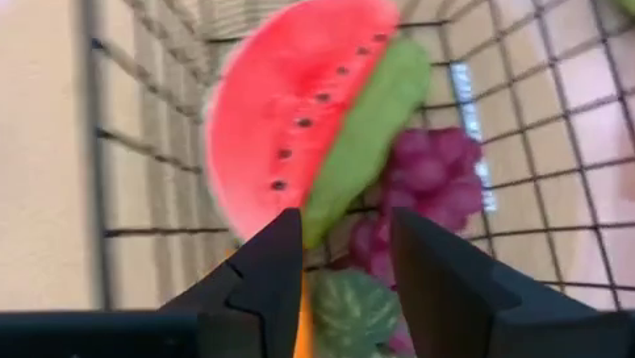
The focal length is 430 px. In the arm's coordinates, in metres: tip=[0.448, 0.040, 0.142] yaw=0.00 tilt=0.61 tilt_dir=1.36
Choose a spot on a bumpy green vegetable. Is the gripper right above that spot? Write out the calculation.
Bumpy green vegetable: pixel (391, 96)
Where the gripper would land: (288, 246)
Error right in the picture ≈ 0.048 m
Error up in the picture ≈ 0.075 m
Picture right, in the arm's axes = (cos(yaw), sin(yaw)) = (cos(0.00), sin(0.00)) = (1.000, 0.000)
Picture up, in the arm's axes = (-sin(yaw), cos(yaw)) = (0.000, 1.000)
Move = error right × picture right + error up × picture up = 0.048 × (1.000, 0.000) + 0.075 × (0.000, 1.000) = (0.048, 0.075) m
New position = tip + move = (0.448, 0.040) + (0.048, 0.075) = (0.496, 0.115) m
Length of the move = √(0.048² + 0.075²) = 0.089 m
Lined up (within 0.02 m)? 0.089 ≥ 0.02, so no
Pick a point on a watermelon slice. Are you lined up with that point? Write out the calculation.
Watermelon slice: pixel (300, 65)
Where the gripper would land: (288, 246)
Error right in the picture ≈ -0.001 m
Error up in the picture ≈ 0.085 m
Picture right, in the arm's axes = (cos(yaw), sin(yaw)) = (cos(0.00), sin(0.00)) = (1.000, 0.000)
Picture up, in the arm's axes = (-sin(yaw), cos(yaw)) = (0.000, 1.000)
Move = error right × picture right + error up × picture up = -0.001 × (1.000, 0.000) + 0.085 × (0.000, 1.000) = (-0.001, 0.085) m
New position = tip + move = (0.448, 0.040) + (-0.001, 0.085) = (0.447, 0.125) m
Length of the move = √((-0.001)² + 0.085²) = 0.085 m
Lined up (within 0.02 m)? 0.085 ≥ 0.02, so no
